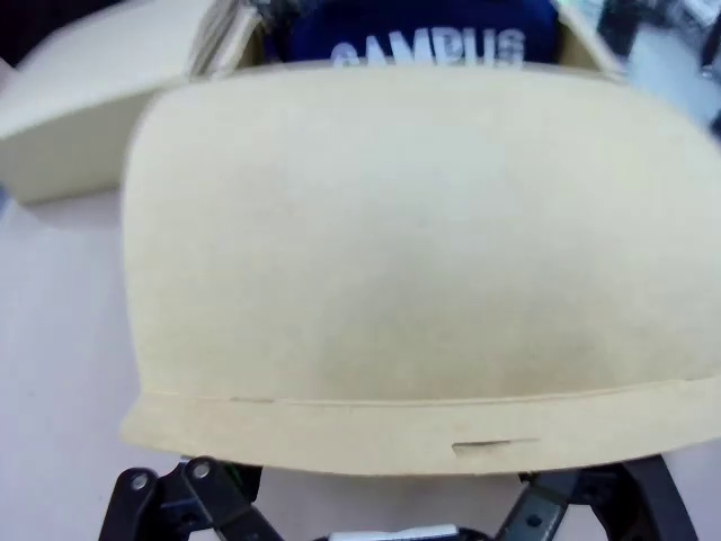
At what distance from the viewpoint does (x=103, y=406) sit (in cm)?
20.7

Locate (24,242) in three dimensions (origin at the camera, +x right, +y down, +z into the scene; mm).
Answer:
(-293, -29, 270)

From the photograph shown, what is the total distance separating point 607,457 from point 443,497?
0.12 metres

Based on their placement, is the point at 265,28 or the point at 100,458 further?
the point at 265,28

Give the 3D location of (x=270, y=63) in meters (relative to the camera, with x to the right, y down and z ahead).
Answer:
(-0.065, -0.155, 0.265)

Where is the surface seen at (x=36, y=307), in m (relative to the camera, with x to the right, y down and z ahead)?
(-0.246, 0.023, 0.241)

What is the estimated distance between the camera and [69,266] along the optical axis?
0.25 m

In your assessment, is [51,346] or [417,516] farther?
[51,346]

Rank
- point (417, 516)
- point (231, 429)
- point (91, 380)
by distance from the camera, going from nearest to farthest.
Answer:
point (231, 429), point (417, 516), point (91, 380)

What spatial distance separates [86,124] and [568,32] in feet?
1.14

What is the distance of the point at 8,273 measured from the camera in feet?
0.84

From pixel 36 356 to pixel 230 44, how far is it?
0.25m

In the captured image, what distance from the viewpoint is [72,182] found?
0.28 m

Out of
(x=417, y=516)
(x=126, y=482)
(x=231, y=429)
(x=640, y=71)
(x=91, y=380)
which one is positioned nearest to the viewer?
(x=126, y=482)

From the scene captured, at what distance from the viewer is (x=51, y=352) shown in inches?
8.83

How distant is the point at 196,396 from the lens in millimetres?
118

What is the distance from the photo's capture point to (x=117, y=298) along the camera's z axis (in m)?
0.24

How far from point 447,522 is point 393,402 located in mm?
107

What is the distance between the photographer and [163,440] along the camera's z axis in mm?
100

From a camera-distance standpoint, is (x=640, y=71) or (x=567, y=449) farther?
(x=640, y=71)

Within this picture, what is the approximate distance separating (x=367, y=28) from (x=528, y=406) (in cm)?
26.1

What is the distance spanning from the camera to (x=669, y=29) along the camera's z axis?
641mm
